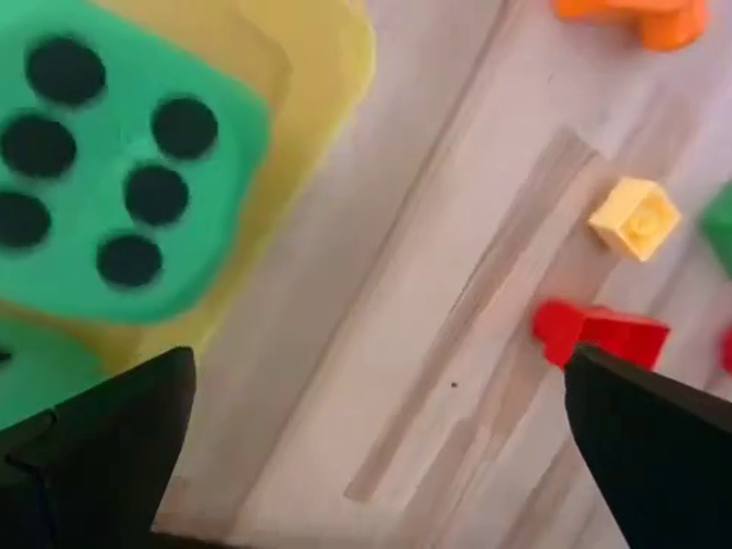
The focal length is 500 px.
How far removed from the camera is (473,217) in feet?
0.85

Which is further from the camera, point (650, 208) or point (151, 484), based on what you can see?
point (650, 208)

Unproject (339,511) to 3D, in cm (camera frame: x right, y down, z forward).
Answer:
(-1.6, 13.8, 28.4)

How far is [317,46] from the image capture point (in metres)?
0.21

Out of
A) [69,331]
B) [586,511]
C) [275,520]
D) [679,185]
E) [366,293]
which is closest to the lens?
[69,331]

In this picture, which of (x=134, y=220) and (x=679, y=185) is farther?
(x=679, y=185)

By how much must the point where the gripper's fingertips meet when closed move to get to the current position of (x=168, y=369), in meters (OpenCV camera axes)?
(-0.040, -0.002, -0.020)

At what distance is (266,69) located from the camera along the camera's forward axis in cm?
20.1

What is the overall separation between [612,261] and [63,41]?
29.2 centimetres

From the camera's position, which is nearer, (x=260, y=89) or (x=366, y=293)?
(x=260, y=89)

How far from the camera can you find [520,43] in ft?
0.78

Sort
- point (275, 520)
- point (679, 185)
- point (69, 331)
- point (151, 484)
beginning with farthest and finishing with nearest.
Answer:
point (679, 185), point (275, 520), point (69, 331), point (151, 484)

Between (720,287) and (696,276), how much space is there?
2.6 centimetres

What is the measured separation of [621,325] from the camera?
27.1 cm

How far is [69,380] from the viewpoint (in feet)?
0.56

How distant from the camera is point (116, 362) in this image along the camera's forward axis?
0.21 m

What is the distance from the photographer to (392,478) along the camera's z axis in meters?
0.29

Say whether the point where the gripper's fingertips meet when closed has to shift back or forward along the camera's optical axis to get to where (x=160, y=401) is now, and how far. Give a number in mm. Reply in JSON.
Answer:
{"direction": "back", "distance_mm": 23}

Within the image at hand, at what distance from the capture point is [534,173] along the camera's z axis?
0.864ft

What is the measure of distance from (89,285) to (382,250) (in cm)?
14.4

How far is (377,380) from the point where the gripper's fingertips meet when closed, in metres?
0.16

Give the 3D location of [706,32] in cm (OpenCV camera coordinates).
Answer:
(18.1, -12.9, 27.6)

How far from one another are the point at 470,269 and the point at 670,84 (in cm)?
14.8

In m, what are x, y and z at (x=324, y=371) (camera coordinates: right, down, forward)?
(-0.022, 0.050, 0.253)

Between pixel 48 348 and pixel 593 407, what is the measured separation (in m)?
0.19

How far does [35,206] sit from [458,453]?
26.4cm

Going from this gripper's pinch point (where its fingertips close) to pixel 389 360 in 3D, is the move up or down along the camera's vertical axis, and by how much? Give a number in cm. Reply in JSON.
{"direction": "down", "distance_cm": 2.6}
